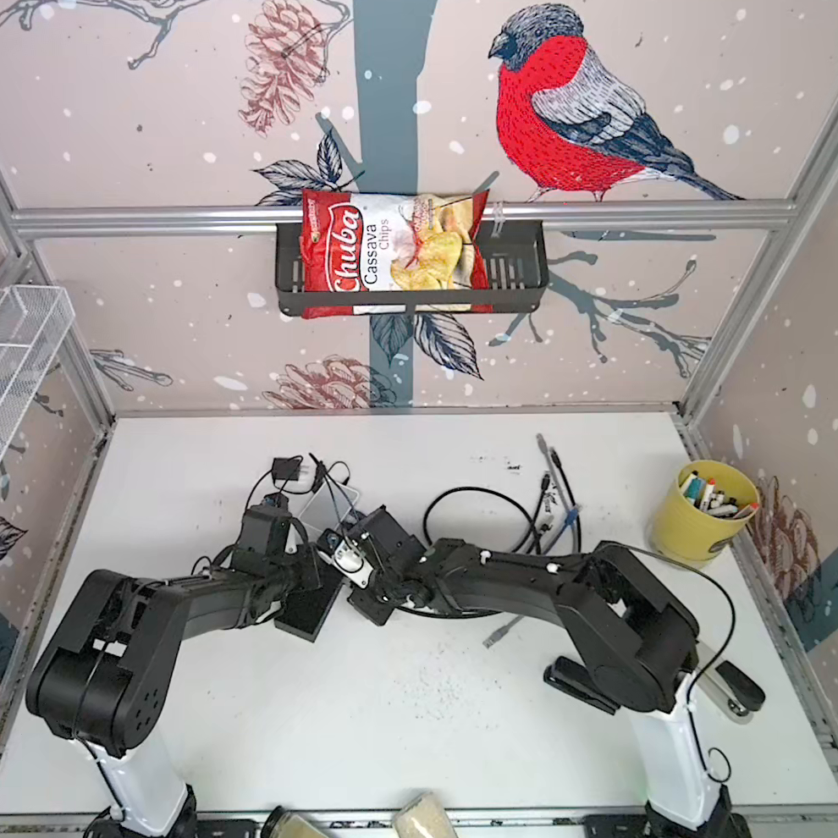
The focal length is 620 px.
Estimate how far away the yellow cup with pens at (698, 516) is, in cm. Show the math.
Actual span ≈ 17.8 cm
Edges: (662, 561), (735, 470)
Span in the image = √((735 - 662)² + (561 - 470)²) = 117 px
Distance = focal length × actual span / span in the image = 620 × 17.8 / 117 = 94.3 cm
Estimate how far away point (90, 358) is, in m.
1.19
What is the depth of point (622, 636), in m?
0.53
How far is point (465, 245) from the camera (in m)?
0.90
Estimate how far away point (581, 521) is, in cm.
106.9
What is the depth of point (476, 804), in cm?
78.8
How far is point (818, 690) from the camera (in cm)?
92.5
